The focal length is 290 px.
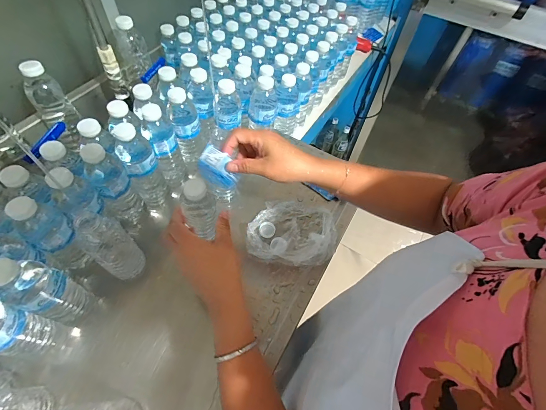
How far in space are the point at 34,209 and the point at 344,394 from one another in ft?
1.422

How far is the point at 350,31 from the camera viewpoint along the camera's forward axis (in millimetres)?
796

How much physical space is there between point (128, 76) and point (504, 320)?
29.58 inches

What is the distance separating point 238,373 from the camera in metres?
0.302

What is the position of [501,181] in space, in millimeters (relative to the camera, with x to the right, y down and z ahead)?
(249, -25, 311)

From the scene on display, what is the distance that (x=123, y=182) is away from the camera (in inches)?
19.13

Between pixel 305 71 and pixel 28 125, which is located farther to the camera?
pixel 305 71

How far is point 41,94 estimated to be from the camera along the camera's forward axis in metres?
0.495

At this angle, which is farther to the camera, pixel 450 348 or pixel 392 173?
pixel 392 173

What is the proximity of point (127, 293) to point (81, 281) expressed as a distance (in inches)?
3.35

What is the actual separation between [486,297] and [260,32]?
2.632 ft

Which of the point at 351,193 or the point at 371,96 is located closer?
the point at 351,193

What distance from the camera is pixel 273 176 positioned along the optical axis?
38.4 cm

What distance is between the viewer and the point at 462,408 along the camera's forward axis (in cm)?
16.5

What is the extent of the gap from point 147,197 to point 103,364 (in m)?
0.294

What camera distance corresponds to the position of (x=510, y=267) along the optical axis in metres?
0.206

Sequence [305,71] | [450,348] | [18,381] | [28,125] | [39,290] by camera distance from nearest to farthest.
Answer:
[450,348] < [39,290] < [18,381] < [28,125] < [305,71]

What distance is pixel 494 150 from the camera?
6.194 feet

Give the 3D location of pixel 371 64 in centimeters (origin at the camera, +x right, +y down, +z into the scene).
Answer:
(40.6, -57.8, 117.1)

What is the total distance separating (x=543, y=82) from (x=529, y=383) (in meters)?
2.383

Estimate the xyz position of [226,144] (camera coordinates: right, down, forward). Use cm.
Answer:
(-6.4, -8.3, 39.0)

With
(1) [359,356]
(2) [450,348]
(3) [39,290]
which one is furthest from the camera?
(3) [39,290]

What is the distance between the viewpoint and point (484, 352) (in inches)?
7.03
